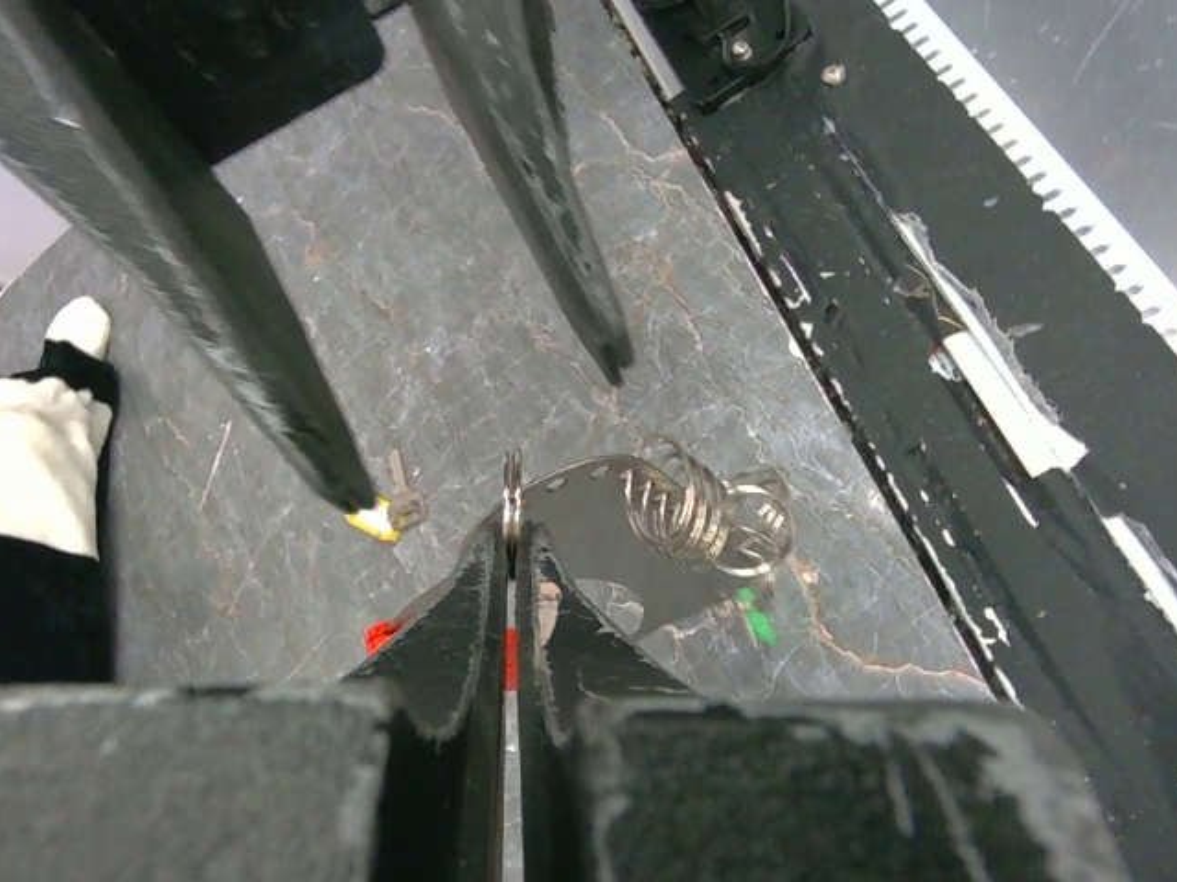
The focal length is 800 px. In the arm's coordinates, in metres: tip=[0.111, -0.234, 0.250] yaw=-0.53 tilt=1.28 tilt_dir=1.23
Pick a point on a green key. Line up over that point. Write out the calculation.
Green key: at (756, 620)
Spot straight below the gripper: (513, 542)
Gap right in the picture ≈ -0.023 m, after correcting for the viewing angle (in raw pixels, the point is right of the landing spot)
Gap up in the picture ≈ 0.012 m, after correcting for the viewing angle (in raw pixels, the point is below the landing spot)
Picture right, in the arm's axes = (cos(yaw), sin(yaw)) = (cos(-0.53), sin(-0.53)) = (0.863, -0.506)
Picture up, in the arm's axes = (-sin(yaw), cos(yaw)) = (0.506, 0.863)
Move = gap right · picture right + gap up · picture up = -0.023 · (0.863, -0.506) + 0.012 · (0.506, 0.863) = (-0.014, 0.022) m
Goal = tip + move = (0.111, -0.234) + (-0.014, 0.022) = (0.097, -0.212) m
Length of the move = √((-0.014)² + 0.022²) = 0.026 m
Lined up to begin with (within 0.02 m)? 0.026 ≥ 0.02, so no
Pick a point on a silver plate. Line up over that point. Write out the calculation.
Silver plate: at (593, 530)
Spot straight below the gripper: (513, 542)
Gap right in the picture ≈ -0.102 m, after correcting for the viewing angle (in raw pixels, the point is right of the landing spot)
Gap up in the picture ≈ 0.063 m
Picture right, in the arm's axes = (cos(yaw), sin(yaw)) = (cos(-0.53), sin(-0.53)) = (0.863, -0.506)
Picture up, in the arm's axes = (-sin(yaw), cos(yaw)) = (0.506, 0.863)
Move = gap right · picture right + gap up · picture up = -0.102 · (0.863, -0.506) + 0.063 · (0.506, 0.863) = (-0.056, 0.106) m
Goal = tip + move = (0.111, -0.234) + (-0.056, 0.106) = (0.055, -0.128) m
Length of the move = √((-0.056)² + 0.106²) = 0.120 m
Lined up to begin with (within 0.02 m)? 0.120 ≥ 0.02, so no
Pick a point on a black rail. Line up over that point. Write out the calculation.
Black rail: at (870, 221)
Spot straight below the gripper: (513, 542)
Gap right in the picture ≈ 0.051 m
Gap up in the picture ≈ 0.194 m
Picture right, in the arm's axes = (cos(yaw), sin(yaw)) = (cos(-0.53), sin(-0.53)) = (0.863, -0.506)
Picture up, in the arm's axes = (-sin(yaw), cos(yaw)) = (0.506, 0.863)
Move = gap right · picture right + gap up · picture up = 0.051 · (0.863, -0.506) + 0.194 · (0.506, 0.863) = (0.142, 0.142) m
Goal = tip + move = (0.111, -0.234) + (0.142, 0.142) = (0.253, -0.092) m
Length of the move = √(0.142² + 0.142²) = 0.201 m
Lined up to begin with (within 0.02 m)? 0.201 ≥ 0.02, so no
